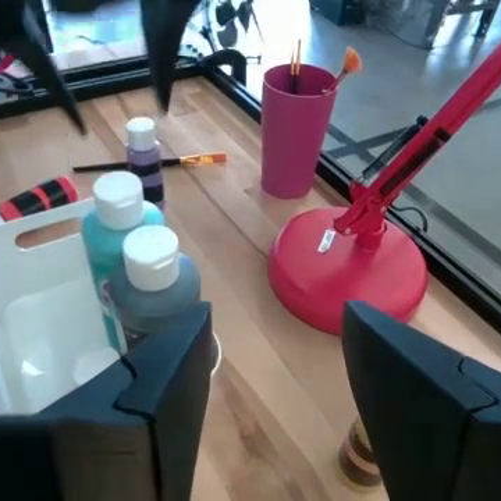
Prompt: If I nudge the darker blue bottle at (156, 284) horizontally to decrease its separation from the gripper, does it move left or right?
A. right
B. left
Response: A

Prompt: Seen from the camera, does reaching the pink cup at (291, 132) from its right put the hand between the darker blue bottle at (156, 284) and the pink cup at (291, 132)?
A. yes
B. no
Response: B

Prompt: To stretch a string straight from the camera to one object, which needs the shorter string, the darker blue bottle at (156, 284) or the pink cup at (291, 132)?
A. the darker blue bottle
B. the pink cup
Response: A

